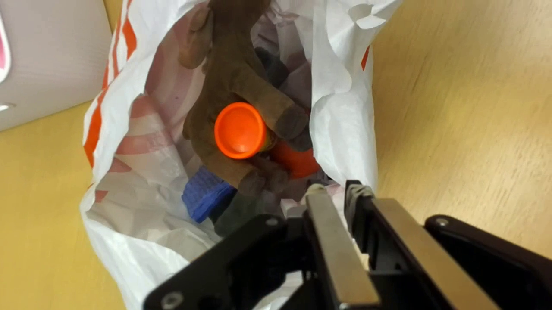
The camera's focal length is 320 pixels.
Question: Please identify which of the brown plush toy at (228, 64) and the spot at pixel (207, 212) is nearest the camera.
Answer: The brown plush toy at (228, 64) is closer to the camera.

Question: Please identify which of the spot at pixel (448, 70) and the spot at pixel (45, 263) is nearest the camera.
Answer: The spot at pixel (448, 70) is closer to the camera.

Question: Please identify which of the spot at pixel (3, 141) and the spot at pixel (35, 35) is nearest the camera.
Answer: The spot at pixel (35, 35) is closer to the camera.

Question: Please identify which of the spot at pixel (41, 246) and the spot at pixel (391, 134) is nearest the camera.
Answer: The spot at pixel (391, 134) is closer to the camera.

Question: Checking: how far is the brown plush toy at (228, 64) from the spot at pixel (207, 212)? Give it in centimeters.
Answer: I get 16.2 cm.

